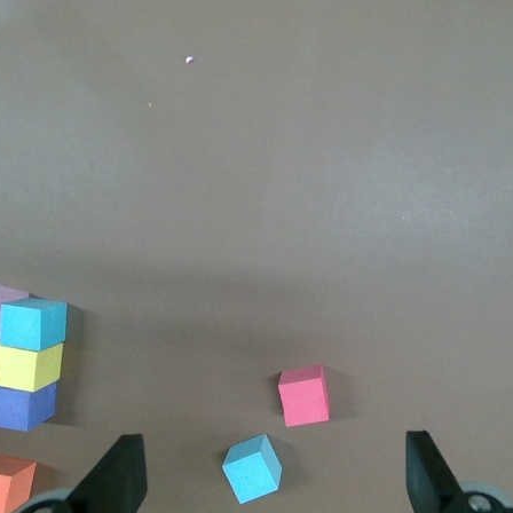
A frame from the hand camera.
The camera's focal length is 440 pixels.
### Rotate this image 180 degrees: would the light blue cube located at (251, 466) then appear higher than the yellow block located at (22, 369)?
Yes

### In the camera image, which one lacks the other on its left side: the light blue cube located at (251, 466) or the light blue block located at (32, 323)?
The light blue block

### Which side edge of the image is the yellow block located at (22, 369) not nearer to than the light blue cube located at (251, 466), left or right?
Right

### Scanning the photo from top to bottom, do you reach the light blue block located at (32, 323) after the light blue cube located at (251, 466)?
No

